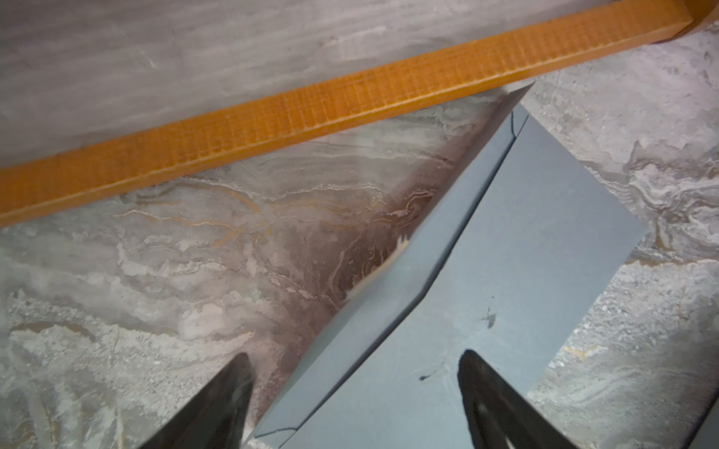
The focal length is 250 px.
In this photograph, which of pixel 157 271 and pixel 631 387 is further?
pixel 631 387

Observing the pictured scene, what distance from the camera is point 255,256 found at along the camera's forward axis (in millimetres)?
132

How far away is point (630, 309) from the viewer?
14.7 cm

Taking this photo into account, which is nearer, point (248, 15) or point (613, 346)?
point (248, 15)

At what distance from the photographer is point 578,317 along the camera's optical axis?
0.477 ft

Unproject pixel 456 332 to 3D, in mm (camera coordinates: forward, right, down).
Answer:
(139, 55, 58)

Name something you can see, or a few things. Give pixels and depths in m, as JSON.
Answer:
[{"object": "grey envelope", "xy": [525, 240], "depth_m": 0.141}]

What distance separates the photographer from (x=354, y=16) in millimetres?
129

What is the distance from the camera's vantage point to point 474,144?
0.452 ft

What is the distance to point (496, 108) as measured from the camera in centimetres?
13.8

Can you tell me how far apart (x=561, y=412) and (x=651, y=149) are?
0.152 meters

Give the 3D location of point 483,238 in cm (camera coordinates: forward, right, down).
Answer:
(13.9, 7.0, 0.9)

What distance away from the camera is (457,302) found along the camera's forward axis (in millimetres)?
139

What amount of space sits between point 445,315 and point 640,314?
119 mm

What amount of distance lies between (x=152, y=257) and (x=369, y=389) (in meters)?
0.132

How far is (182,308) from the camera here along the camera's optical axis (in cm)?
13.0

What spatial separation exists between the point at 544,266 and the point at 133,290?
0.221 meters
